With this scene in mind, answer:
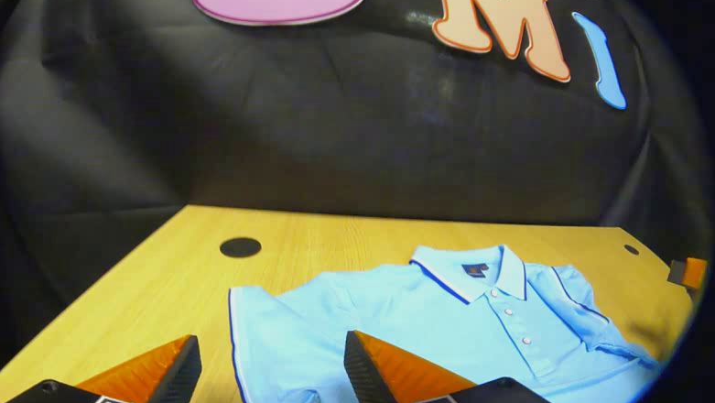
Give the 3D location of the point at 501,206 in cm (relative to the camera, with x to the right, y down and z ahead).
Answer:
(27.0, 0.7, 49.8)

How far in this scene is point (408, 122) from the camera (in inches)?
16.94

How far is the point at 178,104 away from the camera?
366 millimetres

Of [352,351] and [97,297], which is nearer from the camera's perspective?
[352,351]

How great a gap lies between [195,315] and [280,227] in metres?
0.21

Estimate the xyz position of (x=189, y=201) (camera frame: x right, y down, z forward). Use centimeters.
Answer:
(-28.1, -0.1, 43.7)

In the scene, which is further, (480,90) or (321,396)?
(480,90)

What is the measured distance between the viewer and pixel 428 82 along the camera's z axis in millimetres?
409

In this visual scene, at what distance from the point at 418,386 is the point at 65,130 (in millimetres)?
583

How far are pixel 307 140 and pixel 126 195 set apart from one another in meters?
0.33

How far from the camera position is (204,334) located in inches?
7.57

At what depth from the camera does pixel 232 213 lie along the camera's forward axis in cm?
43.6

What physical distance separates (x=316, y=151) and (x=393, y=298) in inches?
10.49

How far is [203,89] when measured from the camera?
0.37m

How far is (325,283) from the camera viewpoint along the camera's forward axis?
0.942 ft

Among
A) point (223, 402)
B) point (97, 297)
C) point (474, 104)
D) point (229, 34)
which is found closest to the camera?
point (223, 402)

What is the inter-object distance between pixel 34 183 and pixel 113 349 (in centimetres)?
45.0

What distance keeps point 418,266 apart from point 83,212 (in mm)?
549

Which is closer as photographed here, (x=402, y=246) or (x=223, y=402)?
(x=223, y=402)

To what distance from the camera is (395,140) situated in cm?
43.9

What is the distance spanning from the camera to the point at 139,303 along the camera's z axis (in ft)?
0.66

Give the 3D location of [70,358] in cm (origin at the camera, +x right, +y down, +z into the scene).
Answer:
(-20.2, 13.7, 10.5)

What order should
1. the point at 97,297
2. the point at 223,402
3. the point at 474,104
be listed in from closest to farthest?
the point at 223,402
the point at 97,297
the point at 474,104
